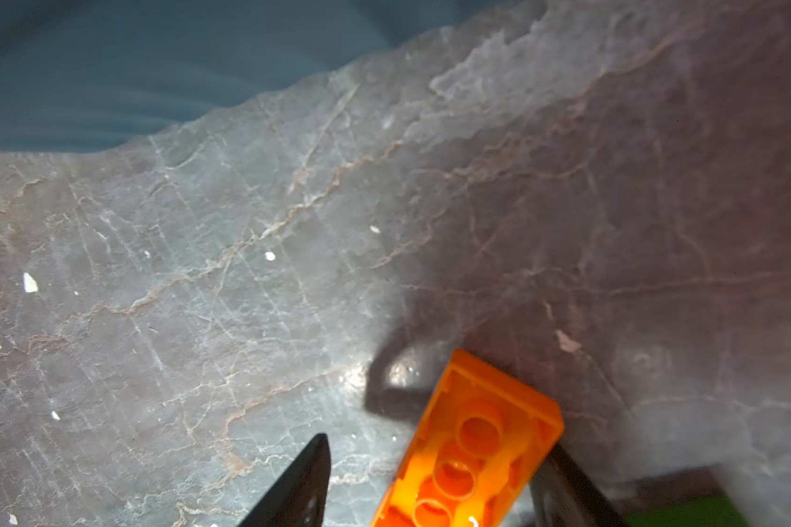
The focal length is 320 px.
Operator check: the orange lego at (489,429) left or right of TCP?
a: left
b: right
b: right

